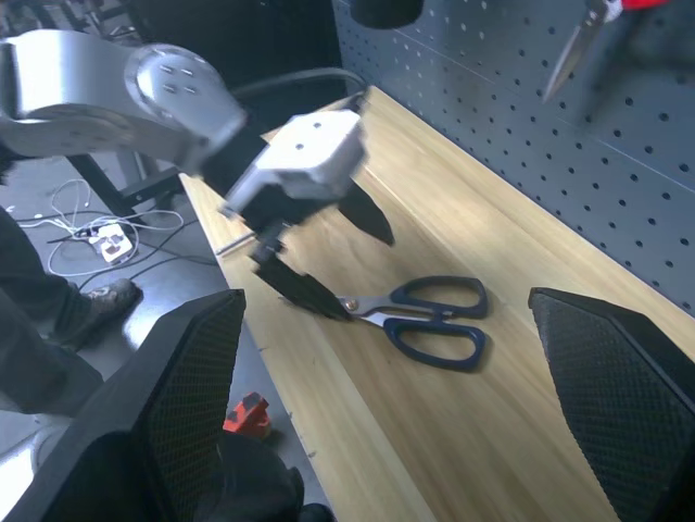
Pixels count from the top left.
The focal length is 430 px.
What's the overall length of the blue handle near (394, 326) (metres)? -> 0.072 metres
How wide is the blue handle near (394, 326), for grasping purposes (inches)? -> 1.4 inches
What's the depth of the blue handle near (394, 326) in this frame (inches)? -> 13.5 inches
